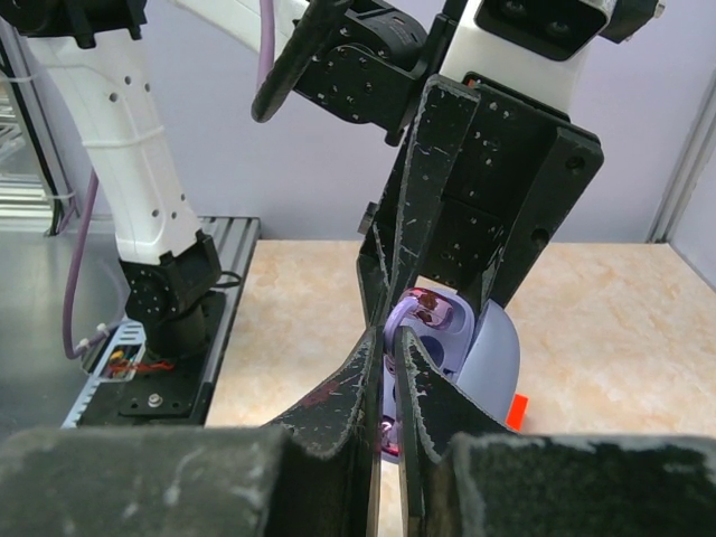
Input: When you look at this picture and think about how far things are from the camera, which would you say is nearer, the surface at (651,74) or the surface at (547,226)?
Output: the surface at (547,226)
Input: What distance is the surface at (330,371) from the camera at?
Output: 0.559 metres
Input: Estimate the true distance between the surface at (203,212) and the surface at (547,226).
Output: 0.728 metres
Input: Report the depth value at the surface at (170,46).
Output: 0.682 metres
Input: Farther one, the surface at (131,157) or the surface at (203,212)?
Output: the surface at (203,212)
